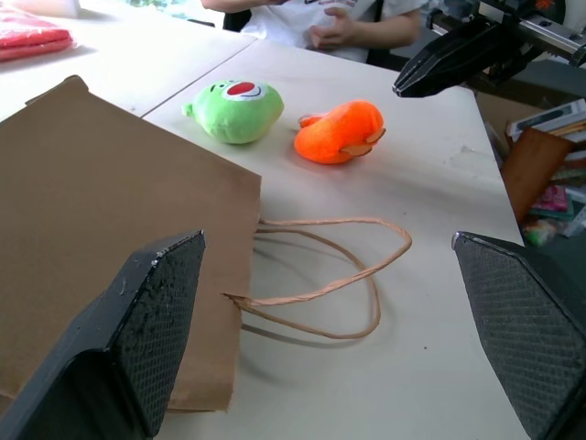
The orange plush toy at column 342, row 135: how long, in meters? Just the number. 0.09
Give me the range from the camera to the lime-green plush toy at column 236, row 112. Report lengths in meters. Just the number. 0.34
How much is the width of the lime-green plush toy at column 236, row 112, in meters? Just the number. 0.07
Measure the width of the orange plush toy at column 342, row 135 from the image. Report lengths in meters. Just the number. 0.05
